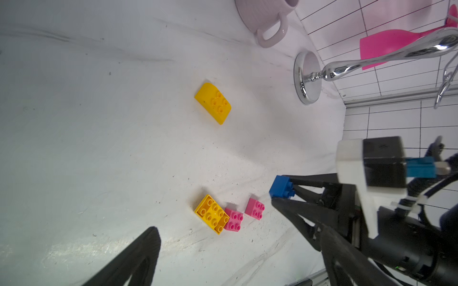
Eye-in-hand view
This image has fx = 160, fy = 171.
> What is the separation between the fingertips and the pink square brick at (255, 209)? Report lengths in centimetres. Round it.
Estimated at 26 centimetres.
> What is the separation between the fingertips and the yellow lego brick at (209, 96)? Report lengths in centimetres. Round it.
Estimated at 21 centimetres.
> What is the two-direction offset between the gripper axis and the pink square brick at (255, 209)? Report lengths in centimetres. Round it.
Move 4 centimetres right and 18 centimetres down.
